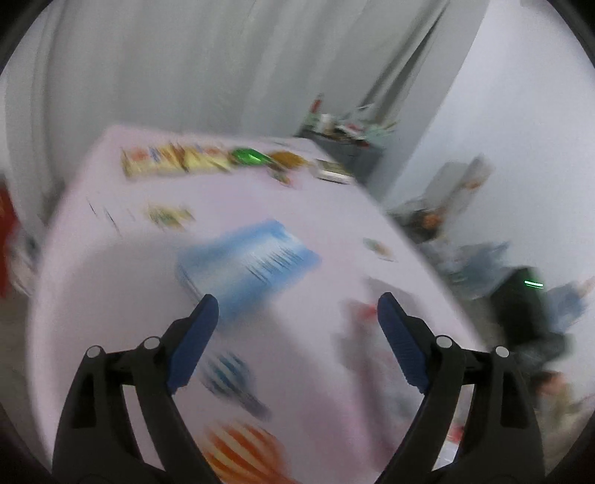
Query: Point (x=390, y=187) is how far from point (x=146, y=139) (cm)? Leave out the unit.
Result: 144.0
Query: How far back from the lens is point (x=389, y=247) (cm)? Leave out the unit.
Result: 39.7
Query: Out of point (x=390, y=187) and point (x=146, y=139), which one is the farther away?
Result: point (x=390, y=187)
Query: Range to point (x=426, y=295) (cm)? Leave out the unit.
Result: 33.8
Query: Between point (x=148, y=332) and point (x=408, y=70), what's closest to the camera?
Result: point (x=148, y=332)
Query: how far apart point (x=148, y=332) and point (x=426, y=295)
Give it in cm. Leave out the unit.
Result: 39.4
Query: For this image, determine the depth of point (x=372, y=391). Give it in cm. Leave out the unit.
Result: 18.8
